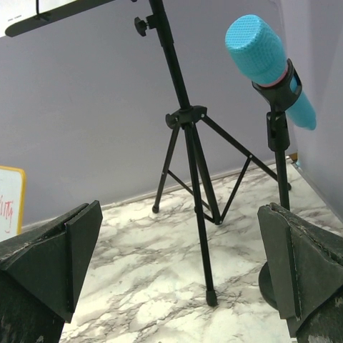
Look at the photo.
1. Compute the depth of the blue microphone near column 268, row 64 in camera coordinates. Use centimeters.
Approximately 24.5 centimeters
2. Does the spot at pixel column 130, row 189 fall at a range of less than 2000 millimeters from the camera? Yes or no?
Yes
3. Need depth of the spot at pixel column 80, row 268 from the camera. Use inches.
Approximately 4.9 inches
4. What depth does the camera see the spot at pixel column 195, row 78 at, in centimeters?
Approximately 68.9 centimeters
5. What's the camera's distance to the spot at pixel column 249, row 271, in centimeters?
Approximately 49.6 centimeters
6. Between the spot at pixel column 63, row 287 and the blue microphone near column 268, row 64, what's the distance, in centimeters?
Approximately 23.4 centimeters
